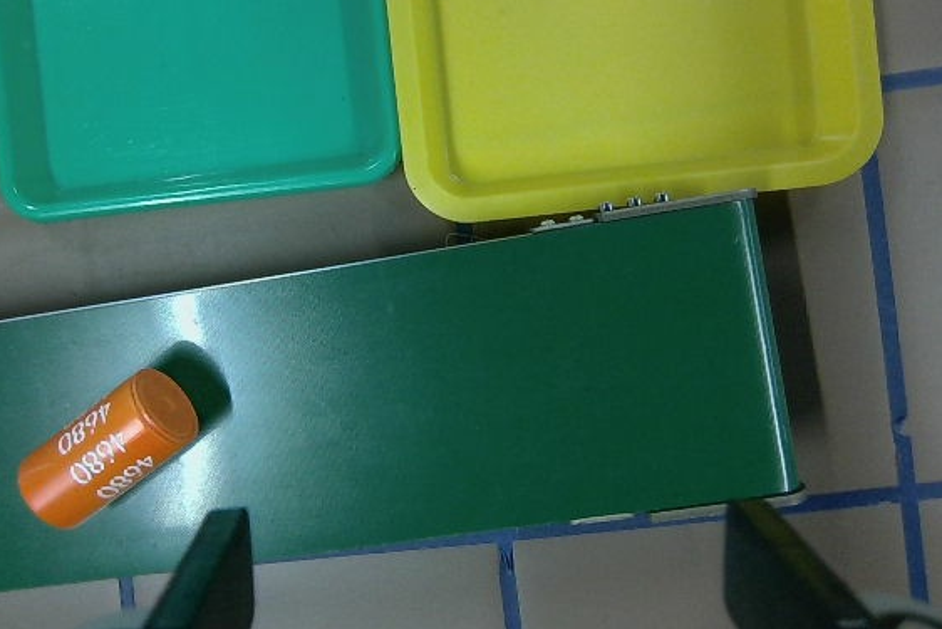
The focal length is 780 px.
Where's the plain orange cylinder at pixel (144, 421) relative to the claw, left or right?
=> Left, judging by the image.
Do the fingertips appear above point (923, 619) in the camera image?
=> Yes.
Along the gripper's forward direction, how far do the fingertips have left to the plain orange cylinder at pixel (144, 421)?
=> 231 millimetres forward.
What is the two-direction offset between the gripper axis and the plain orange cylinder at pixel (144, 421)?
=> Move the gripper 156 millimetres left and 60 millimetres down.
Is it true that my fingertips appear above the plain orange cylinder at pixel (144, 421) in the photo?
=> No.
